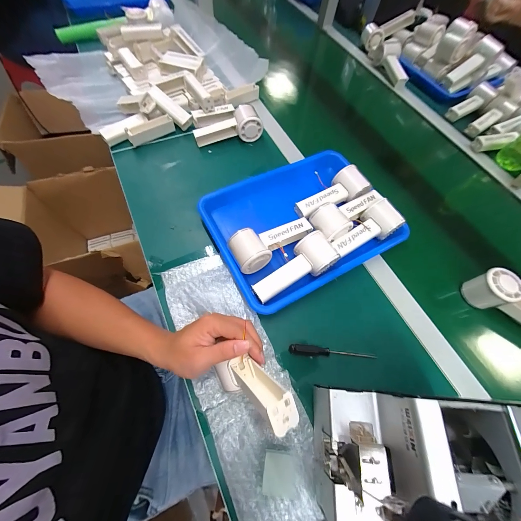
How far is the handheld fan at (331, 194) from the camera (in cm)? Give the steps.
Edge pixels: (295, 210), (364, 176)
Physical size parallel to the image plane ≈ 15.0 cm
Apparent size = √((364 − 295)² + (210 − 176)²) = 77 px
Focal length ≈ 230 px
Distance from the camera = focal length × physical size / apparent size = 230 × 15.0 / 77 = 44.8 cm
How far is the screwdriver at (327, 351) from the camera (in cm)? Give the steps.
Edge pixels: (288, 349), (375, 356)
Physical size parallel to the image plane ≈ 13.2 cm
Apparent size = √((375 − 288)² + (356 − 349)²) = 87 px
Distance from the camera = focal length × physical size / apparent size = 230 × 13.2 / 87 = 34.9 cm
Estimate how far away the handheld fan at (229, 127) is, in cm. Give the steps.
Edge pixels: (198, 146), (257, 114)
Physical size parallel to the image plane ≈ 15.6 cm
Apparent size = √((257 − 198)² + (146 − 114)²) = 67 px
Distance from the camera = focal length × physical size / apparent size = 230 × 15.6 / 67 = 53.6 cm
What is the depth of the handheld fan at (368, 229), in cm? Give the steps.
Edge pixels: (337, 253), (395, 209)
Physical size parallel to the image plane ≈ 13.3 cm
Apparent size = √((395 − 337)² + (253 − 209)²) = 73 px
Distance from the camera = focal length × physical size / apparent size = 230 × 13.3 / 73 = 41.9 cm
